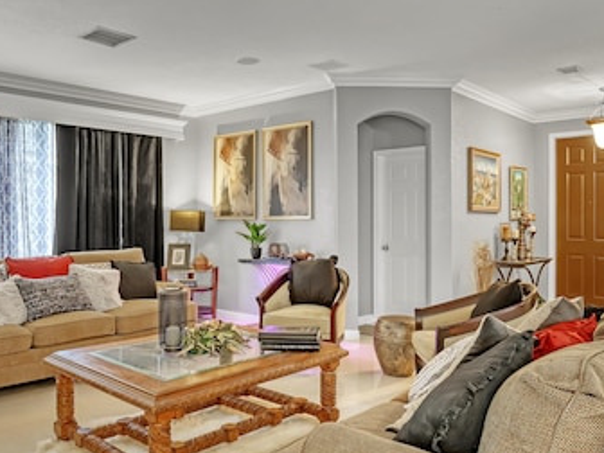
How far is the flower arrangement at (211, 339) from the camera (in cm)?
308.6
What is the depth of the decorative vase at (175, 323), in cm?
311.9
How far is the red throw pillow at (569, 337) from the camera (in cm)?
200.6
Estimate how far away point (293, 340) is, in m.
3.119
